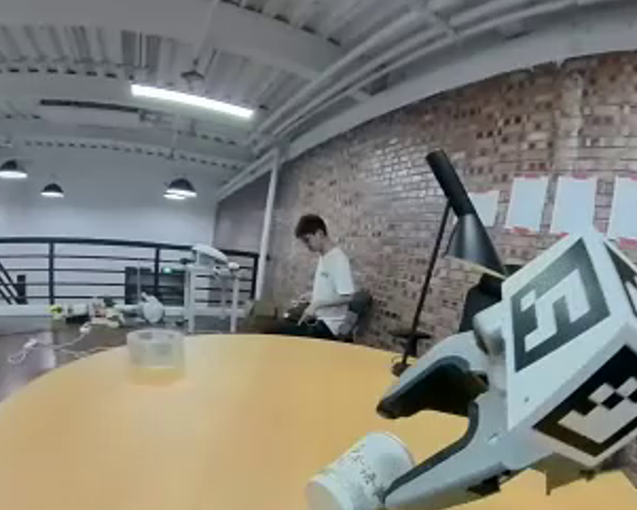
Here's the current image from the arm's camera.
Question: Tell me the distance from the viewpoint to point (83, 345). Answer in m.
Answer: 2.804

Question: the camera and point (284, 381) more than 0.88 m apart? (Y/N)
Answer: N

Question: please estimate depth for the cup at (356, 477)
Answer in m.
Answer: 0.222

